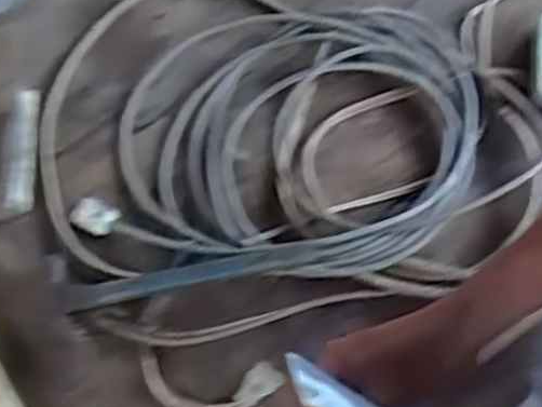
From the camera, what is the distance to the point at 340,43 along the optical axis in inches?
34.61

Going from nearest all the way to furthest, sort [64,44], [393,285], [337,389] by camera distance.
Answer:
[337,389], [393,285], [64,44]

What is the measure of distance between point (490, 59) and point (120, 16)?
0.429m

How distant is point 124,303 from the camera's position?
2.575 ft

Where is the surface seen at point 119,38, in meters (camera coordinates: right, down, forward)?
(-0.180, -0.196, 0.954)

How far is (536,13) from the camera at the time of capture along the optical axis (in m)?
0.897

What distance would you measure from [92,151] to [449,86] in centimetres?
39.6

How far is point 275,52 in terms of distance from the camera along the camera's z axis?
891 mm

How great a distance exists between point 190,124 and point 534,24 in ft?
1.314

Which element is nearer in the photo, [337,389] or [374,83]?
[337,389]

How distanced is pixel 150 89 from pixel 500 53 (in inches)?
15.39

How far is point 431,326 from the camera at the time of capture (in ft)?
1.695

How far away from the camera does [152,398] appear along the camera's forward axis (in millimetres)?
777

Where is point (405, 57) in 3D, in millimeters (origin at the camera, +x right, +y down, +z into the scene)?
(145, -157, 864)

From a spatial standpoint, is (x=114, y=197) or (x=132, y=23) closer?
(x=114, y=197)

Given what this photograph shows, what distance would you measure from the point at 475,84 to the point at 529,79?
2.23 inches

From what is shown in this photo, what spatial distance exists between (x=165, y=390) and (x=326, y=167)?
0.283 meters

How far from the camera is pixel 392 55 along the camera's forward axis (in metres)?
0.859

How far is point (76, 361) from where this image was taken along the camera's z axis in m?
0.792

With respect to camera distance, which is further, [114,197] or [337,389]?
[114,197]

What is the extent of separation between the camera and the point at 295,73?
88.3cm

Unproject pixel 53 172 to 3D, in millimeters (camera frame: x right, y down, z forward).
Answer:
(-236, -34, 867)

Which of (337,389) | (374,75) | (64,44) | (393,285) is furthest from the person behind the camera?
(64,44)
